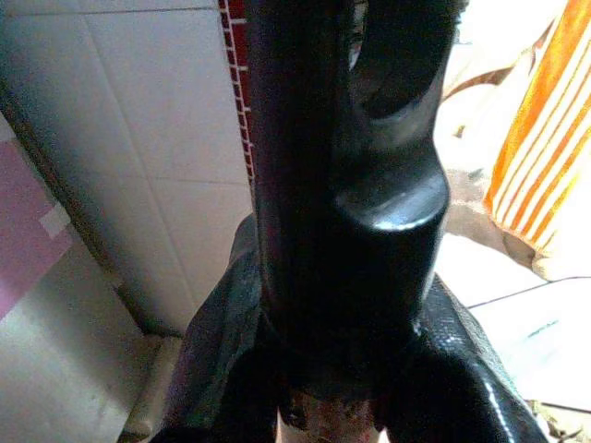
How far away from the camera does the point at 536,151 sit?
93.9 centimetres

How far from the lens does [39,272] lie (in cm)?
52.0

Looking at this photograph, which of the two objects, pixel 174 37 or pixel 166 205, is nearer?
pixel 174 37

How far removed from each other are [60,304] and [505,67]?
1.225m

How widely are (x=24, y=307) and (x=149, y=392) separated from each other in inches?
15.18

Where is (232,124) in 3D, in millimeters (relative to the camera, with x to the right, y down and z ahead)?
(-86, -126, 495)

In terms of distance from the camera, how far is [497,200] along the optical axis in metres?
1.063

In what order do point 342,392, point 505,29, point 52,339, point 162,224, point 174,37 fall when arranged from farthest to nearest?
point 505,29
point 162,224
point 52,339
point 174,37
point 342,392

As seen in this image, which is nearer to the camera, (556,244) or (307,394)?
(307,394)

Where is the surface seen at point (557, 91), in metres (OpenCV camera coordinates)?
(0.601, -0.297, 0.867)

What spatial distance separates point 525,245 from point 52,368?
1.127 m

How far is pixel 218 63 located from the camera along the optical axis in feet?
1.466

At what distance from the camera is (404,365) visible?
6.1 cm

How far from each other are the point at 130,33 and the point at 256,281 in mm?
496

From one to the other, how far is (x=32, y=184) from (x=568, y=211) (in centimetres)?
113.2

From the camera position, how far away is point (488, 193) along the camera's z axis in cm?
109.1

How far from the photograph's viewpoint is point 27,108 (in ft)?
1.895

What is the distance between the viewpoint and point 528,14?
86.5cm

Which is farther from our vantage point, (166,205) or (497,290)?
(497,290)

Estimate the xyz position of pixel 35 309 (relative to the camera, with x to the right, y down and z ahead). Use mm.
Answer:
(-361, 124, 515)

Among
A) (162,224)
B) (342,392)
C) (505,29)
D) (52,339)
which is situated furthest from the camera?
(505,29)

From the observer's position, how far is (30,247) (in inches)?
19.88

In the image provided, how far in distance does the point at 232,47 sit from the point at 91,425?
0.650 m
